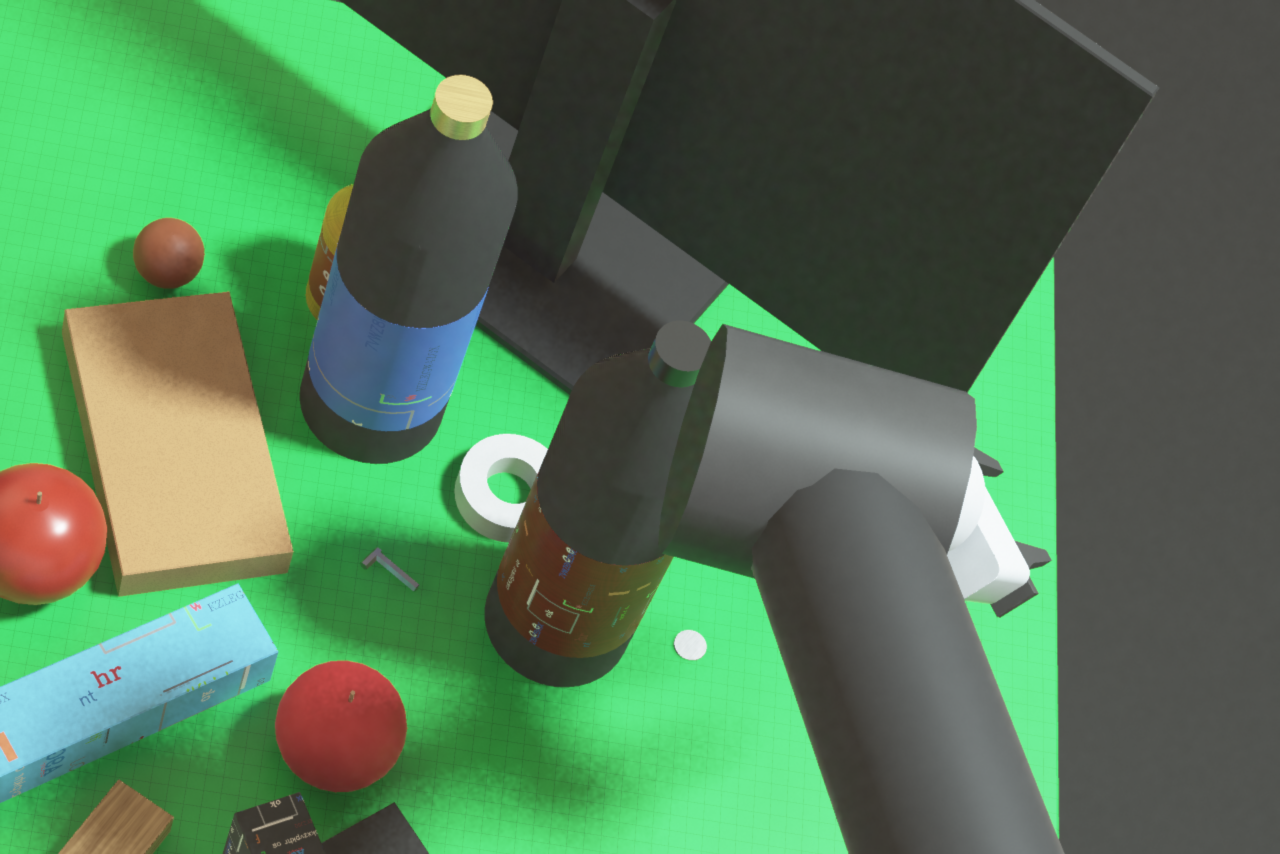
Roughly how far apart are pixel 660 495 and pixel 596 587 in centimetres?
10.7

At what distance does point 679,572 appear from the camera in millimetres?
1822

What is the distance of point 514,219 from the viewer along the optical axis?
1873mm

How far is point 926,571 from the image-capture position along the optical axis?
4.265 feet

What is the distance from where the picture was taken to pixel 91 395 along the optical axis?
1.758 m

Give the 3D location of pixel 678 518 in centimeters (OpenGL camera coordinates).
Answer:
(1.7, -4.1, -134.5)

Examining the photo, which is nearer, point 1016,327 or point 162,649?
point 162,649

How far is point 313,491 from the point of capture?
1.792m

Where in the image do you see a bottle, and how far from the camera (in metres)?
(595,517), 1.599 metres

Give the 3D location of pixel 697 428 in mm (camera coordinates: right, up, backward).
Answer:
(26, -1, -1365)

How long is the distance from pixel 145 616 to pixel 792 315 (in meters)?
0.423

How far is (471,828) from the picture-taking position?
170.7cm

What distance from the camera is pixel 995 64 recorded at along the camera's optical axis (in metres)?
1.574

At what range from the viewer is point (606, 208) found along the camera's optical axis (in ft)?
6.340

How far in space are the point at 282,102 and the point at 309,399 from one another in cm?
23.4

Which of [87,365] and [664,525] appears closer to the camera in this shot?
[664,525]

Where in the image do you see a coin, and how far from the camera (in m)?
[690, 645], 1.796 m

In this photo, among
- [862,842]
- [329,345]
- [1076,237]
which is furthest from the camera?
[1076,237]

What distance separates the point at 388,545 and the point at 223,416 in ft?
0.403
